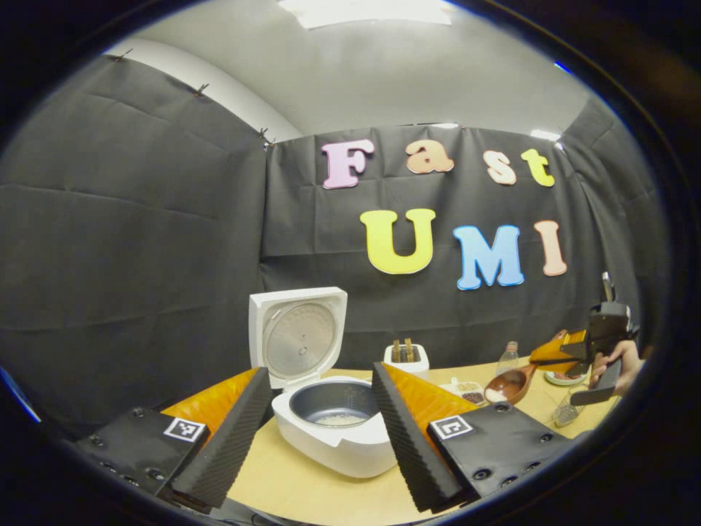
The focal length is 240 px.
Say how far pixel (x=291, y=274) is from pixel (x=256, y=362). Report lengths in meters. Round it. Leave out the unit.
0.72
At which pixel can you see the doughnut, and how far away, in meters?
no doughnut in view
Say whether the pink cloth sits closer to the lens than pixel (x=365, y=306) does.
pink cloth not visible
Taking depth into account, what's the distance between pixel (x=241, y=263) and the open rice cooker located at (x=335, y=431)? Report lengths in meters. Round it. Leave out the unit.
0.93
